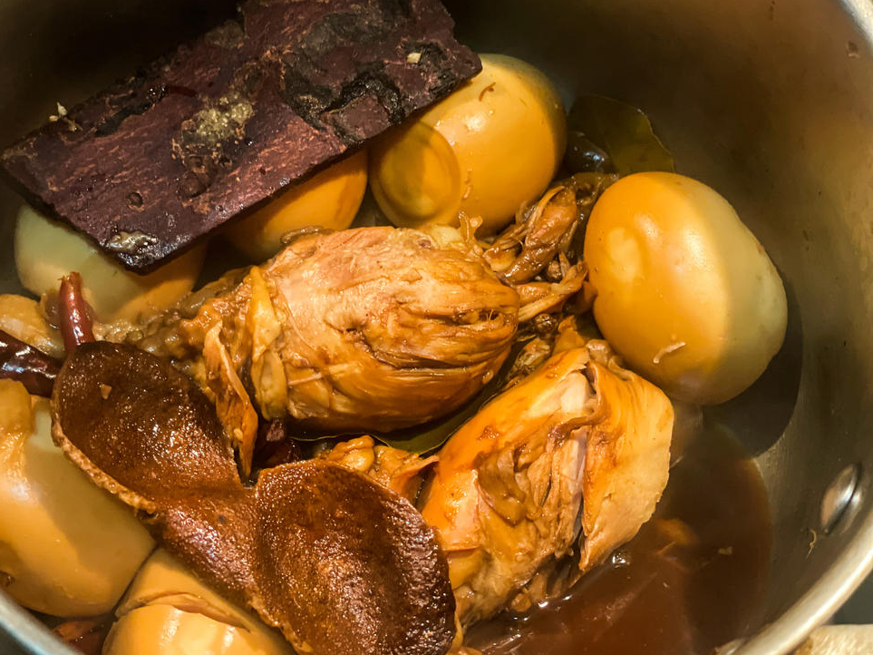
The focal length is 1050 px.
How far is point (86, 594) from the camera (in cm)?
21.7
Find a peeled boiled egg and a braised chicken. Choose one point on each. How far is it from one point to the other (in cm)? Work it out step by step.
Peeled boiled egg: pixel (31, 516), depth: about 21.1 cm
Braised chicken: pixel (549, 474), depth: about 22.2 cm
Difference across the image: about 10.5 cm
Depth difference = 22.2 - 21.1 = 1.1 cm
Total distance = sqrt(difference across the image^2 + depth difference^2) = sqrt(10.5^2 + 1.1^2) = 10.6 cm
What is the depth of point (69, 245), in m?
0.240
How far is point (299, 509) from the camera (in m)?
0.215
